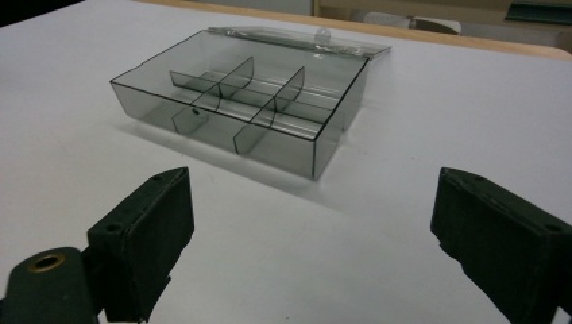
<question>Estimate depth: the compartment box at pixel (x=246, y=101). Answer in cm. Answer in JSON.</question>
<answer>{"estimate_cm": 28.2}</answer>
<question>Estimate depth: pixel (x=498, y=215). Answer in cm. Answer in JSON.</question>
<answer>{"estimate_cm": 7.1}</answer>
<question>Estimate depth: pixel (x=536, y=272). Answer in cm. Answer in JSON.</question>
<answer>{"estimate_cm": 6.3}</answer>
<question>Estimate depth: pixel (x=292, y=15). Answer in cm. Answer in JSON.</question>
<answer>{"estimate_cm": 52.6}</answer>
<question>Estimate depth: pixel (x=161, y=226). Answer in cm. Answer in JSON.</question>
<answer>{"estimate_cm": 7.4}</answer>
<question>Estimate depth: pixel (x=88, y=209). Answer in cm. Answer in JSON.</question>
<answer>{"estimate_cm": 19.8}</answer>
